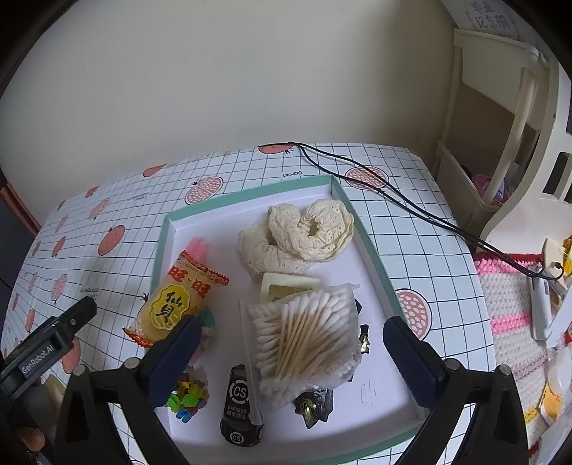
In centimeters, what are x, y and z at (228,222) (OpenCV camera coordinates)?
(-7.8, -3.7, 27.1)

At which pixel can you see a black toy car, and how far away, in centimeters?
(240, 411), 12.5 centimeters

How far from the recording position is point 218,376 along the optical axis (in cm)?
16.7

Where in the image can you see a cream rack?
(500, 143)

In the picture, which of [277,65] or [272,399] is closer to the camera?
[272,399]

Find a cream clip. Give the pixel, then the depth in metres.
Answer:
[286, 286], 0.181 metres

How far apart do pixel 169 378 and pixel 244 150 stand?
0.41 m

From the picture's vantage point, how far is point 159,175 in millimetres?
389

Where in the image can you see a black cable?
[409,209]

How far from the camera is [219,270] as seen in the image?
232mm

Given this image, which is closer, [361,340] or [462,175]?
[361,340]

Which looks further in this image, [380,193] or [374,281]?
[380,193]

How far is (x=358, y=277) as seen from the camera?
0.21 metres

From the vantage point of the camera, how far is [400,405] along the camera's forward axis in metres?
0.13

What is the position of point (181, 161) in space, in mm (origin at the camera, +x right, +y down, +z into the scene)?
(-232, -195, 403)

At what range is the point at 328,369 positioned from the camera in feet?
0.39

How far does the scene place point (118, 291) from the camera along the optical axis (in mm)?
233

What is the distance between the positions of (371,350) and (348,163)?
0.28 metres

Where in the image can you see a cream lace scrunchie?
[307,229]

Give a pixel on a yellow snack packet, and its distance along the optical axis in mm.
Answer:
(179, 297), 161 mm

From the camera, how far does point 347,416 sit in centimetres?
13.7

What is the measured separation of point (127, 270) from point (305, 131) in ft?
1.34

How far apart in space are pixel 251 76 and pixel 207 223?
0.29 metres
